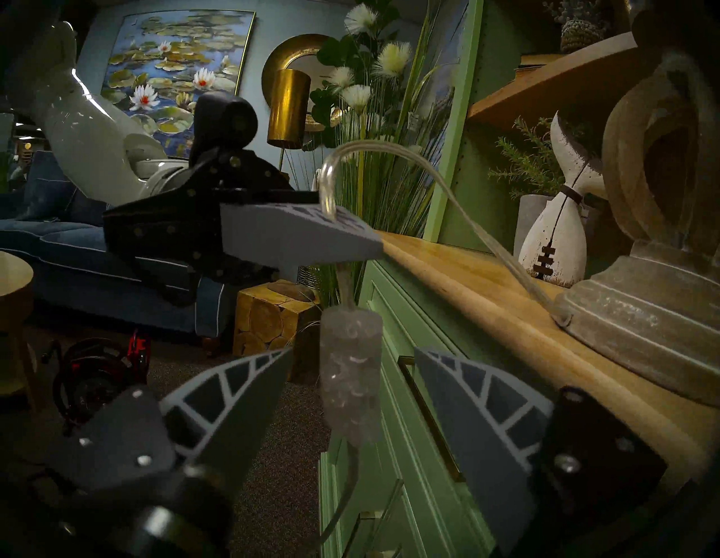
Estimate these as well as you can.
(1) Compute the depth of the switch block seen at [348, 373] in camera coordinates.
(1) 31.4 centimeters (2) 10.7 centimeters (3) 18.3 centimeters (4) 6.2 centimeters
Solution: 2
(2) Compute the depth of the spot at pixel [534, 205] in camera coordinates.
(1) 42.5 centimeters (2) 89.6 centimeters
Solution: 1
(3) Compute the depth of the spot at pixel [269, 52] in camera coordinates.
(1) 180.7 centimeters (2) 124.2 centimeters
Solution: 1
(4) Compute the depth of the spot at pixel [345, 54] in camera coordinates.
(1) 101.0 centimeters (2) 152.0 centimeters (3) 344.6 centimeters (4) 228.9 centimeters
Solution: 2
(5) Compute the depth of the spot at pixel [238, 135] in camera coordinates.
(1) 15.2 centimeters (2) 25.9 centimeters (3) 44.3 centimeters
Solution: 1
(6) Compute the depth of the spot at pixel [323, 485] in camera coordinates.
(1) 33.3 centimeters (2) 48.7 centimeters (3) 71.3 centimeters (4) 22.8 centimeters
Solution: 3
